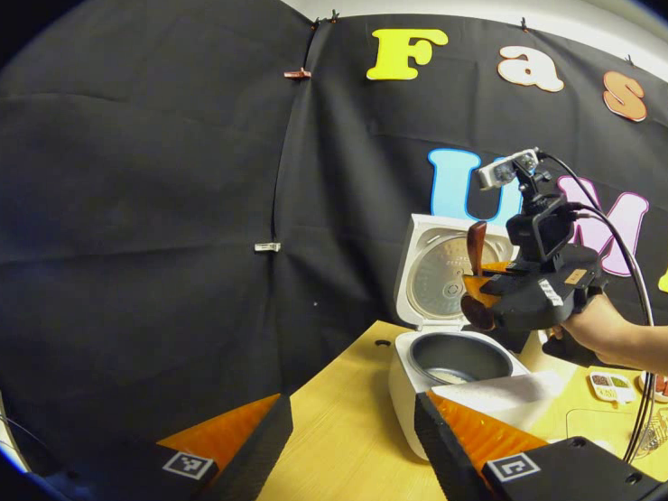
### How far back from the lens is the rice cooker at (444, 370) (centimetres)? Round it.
Around 55 cm.

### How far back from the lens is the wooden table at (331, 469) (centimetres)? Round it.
Around 32 cm.

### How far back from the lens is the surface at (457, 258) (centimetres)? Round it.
Around 51 cm.

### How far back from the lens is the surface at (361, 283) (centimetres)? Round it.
Around 98 cm.

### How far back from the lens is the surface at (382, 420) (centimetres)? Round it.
Around 45 cm.

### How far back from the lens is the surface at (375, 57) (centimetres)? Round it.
Around 83 cm.

